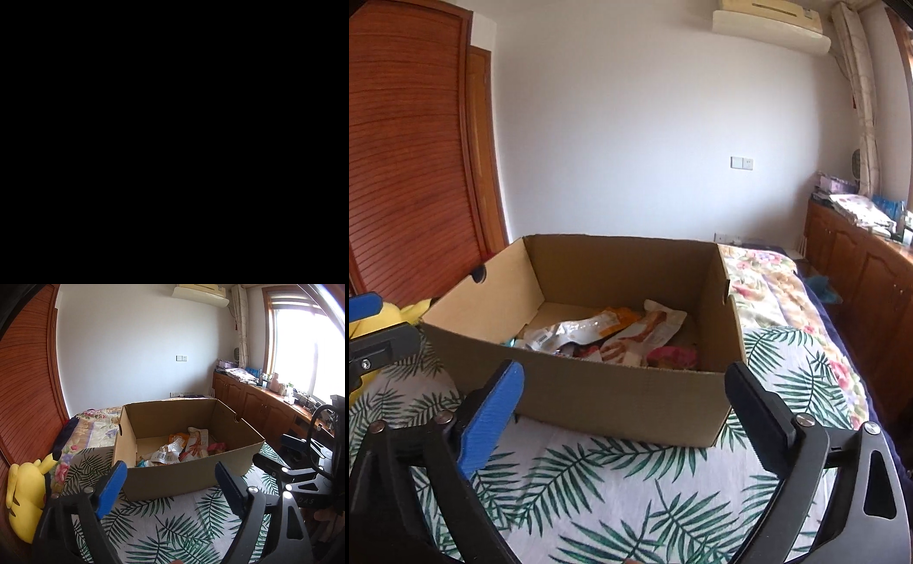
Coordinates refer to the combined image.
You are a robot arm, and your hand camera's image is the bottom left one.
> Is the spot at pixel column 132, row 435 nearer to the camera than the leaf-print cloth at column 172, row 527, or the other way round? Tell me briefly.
The leaf-print cloth at column 172, row 527.
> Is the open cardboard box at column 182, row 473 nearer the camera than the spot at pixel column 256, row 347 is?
Yes
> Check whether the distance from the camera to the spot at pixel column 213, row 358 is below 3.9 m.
Yes
